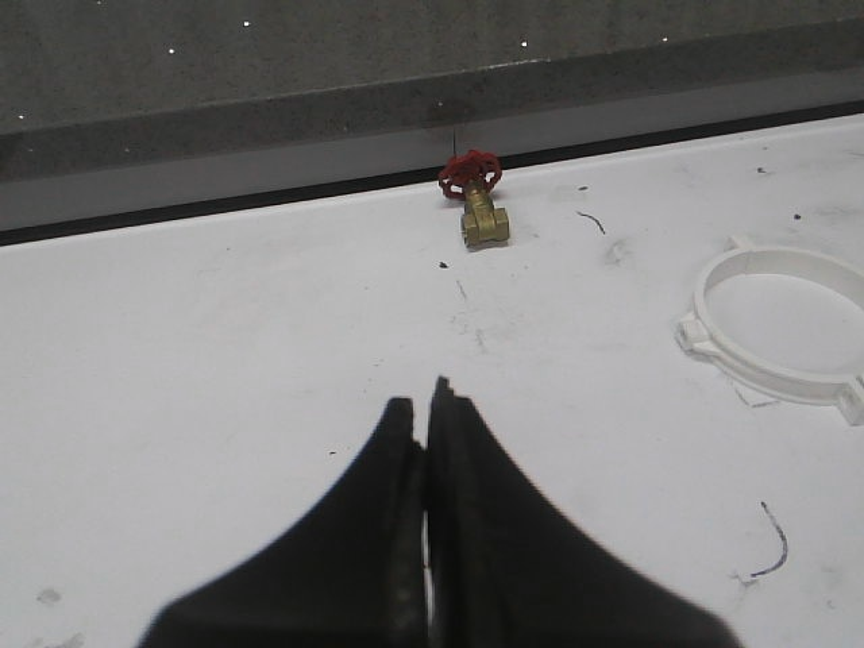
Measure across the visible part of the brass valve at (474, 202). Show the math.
Real size ≈ 7.2 cm
Opposite edges: (466, 154), (481, 243)
Size in pixels = √((481 - 466)² + (243 - 154)²) = 90 px
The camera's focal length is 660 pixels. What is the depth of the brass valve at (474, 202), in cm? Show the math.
Distance from the camera = focal length × real size / size in pixels = 660 × 7.2 / 90 = 52.8 cm
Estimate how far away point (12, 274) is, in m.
0.517
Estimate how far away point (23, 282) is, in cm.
50.9
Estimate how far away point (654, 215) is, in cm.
51.9
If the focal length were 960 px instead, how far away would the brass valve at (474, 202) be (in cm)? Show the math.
Distance from the camera = focal length × real size / size in pixels = 960 × 7.2 / 90 = 76.8 cm
